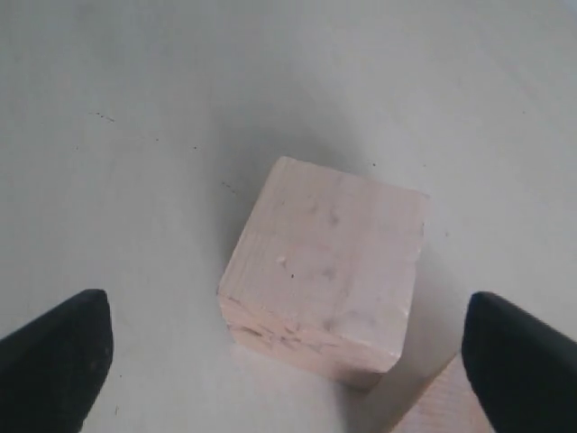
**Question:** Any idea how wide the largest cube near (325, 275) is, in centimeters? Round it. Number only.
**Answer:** 7

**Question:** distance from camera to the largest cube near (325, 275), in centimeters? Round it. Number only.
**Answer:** 18

